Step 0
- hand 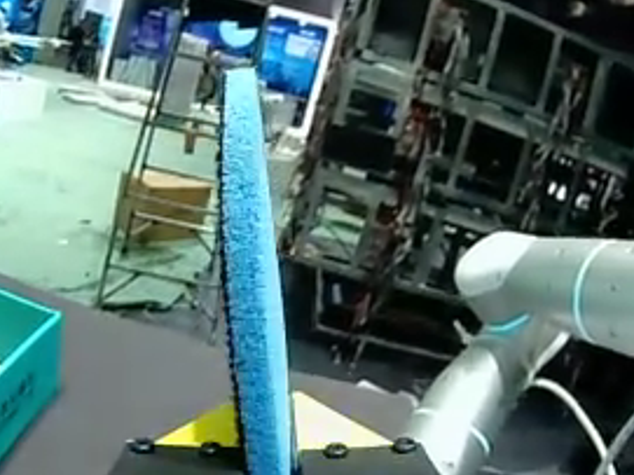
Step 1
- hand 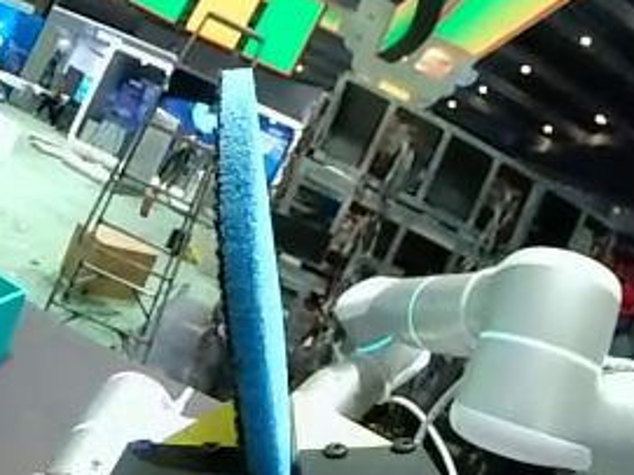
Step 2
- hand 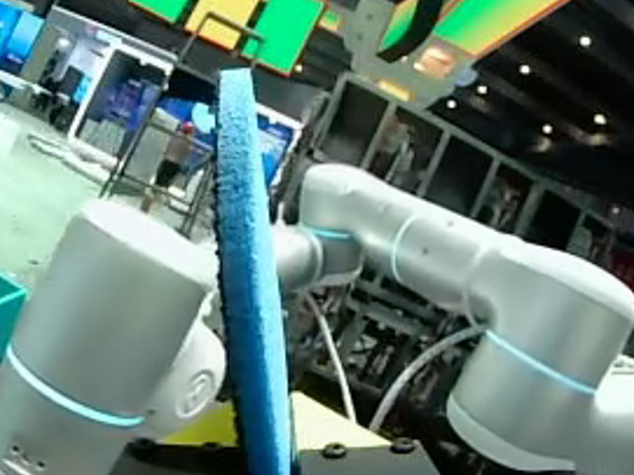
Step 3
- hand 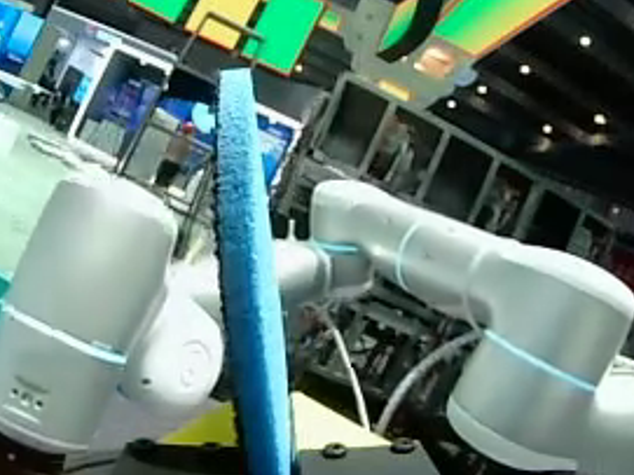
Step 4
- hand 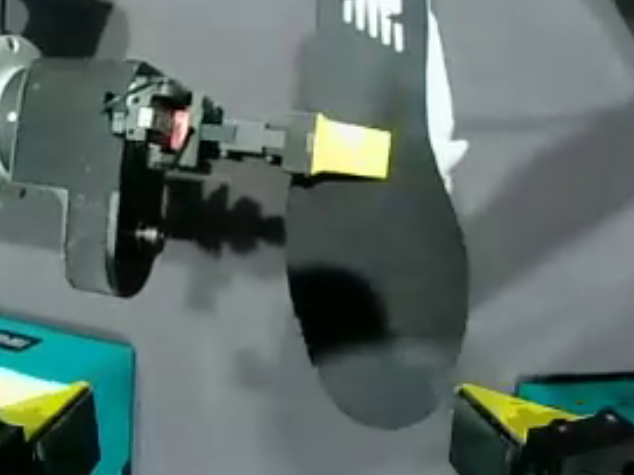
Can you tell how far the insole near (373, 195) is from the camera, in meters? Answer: Around 0.23 m
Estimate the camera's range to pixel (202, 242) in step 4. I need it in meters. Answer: Around 0.46 m
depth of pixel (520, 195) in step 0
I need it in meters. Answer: Around 2.17 m
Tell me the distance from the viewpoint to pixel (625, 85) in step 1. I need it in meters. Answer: Around 5.95 m
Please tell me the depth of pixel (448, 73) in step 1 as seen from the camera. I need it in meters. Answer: Around 6.65 m
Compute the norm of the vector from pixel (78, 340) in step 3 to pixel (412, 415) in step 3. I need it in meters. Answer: Around 2.77 m
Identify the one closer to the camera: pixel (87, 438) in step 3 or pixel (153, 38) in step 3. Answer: Pixel (87, 438) in step 3
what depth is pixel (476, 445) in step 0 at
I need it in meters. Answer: Around 0.46 m
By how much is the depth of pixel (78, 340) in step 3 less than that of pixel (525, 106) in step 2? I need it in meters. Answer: 6.80 m
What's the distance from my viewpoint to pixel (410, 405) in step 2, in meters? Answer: Around 2.69 m
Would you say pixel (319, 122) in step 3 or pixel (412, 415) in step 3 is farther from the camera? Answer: Pixel (412, 415) in step 3
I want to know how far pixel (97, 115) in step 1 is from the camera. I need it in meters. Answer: Around 6.46 m
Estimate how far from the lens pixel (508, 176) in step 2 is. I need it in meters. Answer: Around 2.41 m
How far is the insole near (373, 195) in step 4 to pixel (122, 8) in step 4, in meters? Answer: Around 0.39 m
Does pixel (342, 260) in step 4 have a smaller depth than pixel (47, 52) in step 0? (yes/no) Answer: Yes
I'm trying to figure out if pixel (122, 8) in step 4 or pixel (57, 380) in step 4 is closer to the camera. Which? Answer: Pixel (57, 380) in step 4
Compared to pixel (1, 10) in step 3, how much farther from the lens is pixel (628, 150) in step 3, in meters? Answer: Around 1.12 m
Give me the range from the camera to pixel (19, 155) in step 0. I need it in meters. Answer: Around 4.05 m
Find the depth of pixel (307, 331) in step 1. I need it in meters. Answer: Around 2.46 m
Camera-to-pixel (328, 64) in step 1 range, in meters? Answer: Around 7.05 m
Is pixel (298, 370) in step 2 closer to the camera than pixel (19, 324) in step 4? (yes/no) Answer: No
